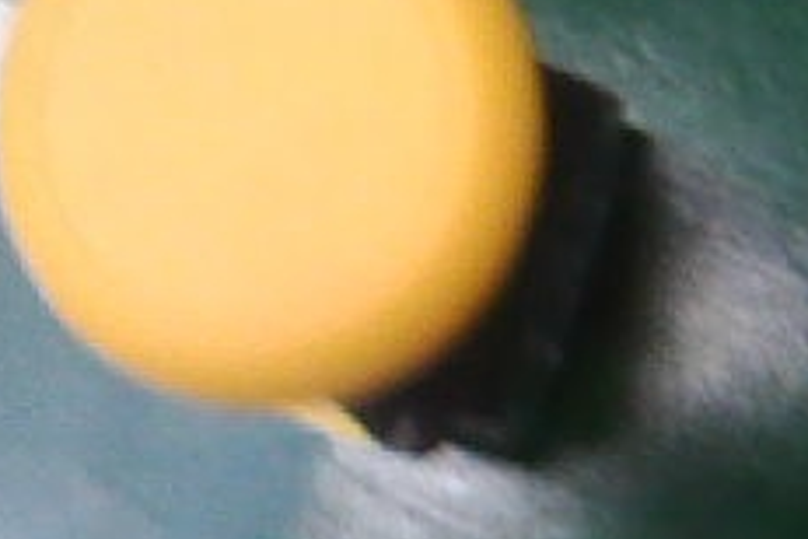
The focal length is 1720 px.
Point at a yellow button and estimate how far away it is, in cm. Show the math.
Location: (271, 113)
Endpoints: (1, 81), (545, 159)
Size in pixels = sqrt((545 - 1)^2 + (159 - 81)^2) = 550 px
Actual size ≈ 3.4 cm
Distance = focal length * actual size / size in pixels = 1720 * 3.4 / 550 = 10.6 cm
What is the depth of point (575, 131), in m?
0.153
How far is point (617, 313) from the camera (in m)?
0.186
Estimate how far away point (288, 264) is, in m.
0.102
